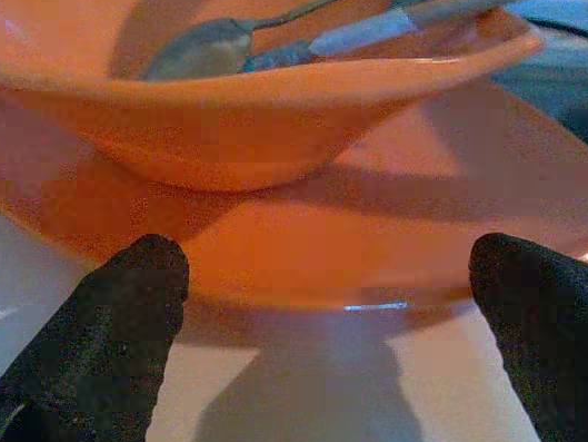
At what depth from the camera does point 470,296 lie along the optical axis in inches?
4.50

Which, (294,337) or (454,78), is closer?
(454,78)

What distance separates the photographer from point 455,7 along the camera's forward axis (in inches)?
5.43

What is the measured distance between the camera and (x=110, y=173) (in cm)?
13.7

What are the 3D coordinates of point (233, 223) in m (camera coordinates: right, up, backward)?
(-0.018, -0.001, -0.132)

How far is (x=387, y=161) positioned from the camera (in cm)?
17.0

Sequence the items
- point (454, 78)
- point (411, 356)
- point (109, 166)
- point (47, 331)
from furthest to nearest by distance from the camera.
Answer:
1. point (109, 166)
2. point (411, 356)
3. point (454, 78)
4. point (47, 331)

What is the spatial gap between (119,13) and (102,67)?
0.030 metres

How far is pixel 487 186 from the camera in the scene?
0.160 m

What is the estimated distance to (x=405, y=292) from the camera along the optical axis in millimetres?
115

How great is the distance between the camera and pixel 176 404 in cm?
9.9

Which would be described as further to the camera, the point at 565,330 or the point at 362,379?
the point at 362,379

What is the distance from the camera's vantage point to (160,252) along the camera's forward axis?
90mm

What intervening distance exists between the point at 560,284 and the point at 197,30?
0.497 ft

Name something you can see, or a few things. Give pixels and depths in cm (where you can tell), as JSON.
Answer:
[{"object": "orange plate", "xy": [401, 217], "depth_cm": 14.2}, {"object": "orange bowl", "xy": [235, 92]}]

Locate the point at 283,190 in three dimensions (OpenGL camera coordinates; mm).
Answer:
(-3, 10, -148)

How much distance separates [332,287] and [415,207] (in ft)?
0.162

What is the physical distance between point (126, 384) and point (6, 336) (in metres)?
0.057
